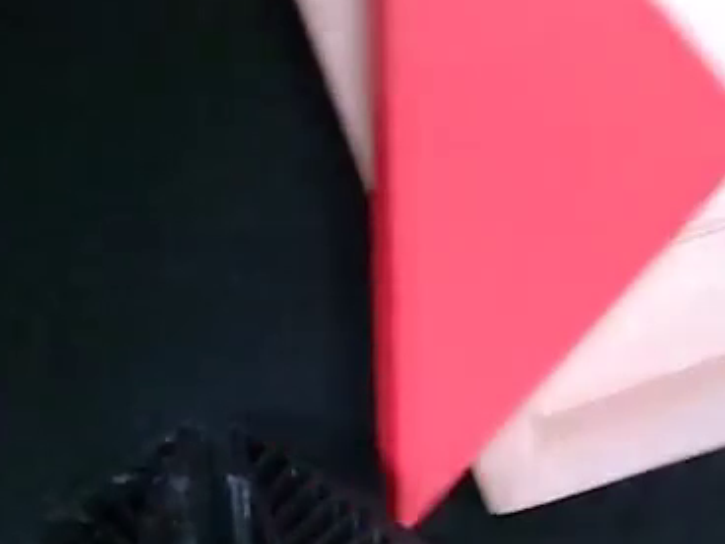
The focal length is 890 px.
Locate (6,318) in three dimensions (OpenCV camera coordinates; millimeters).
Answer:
(-50, 6, 121)

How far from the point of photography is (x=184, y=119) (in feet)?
0.378

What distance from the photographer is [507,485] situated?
136 mm

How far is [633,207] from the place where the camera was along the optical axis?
4.77 inches

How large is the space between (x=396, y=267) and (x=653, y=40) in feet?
0.135

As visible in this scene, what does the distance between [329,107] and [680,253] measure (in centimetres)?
5.2

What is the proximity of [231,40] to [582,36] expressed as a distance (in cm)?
4.3

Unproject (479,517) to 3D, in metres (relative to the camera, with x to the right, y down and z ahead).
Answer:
(0.018, 0.038, 0.140)

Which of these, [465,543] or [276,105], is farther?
[465,543]

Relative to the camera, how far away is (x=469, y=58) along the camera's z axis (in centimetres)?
11.2

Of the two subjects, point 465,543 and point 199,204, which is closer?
point 199,204

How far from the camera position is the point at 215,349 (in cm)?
12.6

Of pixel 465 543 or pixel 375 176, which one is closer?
pixel 375 176

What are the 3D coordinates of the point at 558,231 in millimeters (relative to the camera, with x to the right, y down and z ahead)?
(26, -5, 121)

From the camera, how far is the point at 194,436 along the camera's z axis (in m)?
0.125

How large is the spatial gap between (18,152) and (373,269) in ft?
0.163

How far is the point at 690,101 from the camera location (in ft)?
0.387

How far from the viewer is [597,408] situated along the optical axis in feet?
0.442

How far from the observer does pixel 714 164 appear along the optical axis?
121 millimetres

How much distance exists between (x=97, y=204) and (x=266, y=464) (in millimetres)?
41

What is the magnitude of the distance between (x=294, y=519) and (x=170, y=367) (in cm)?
3.3
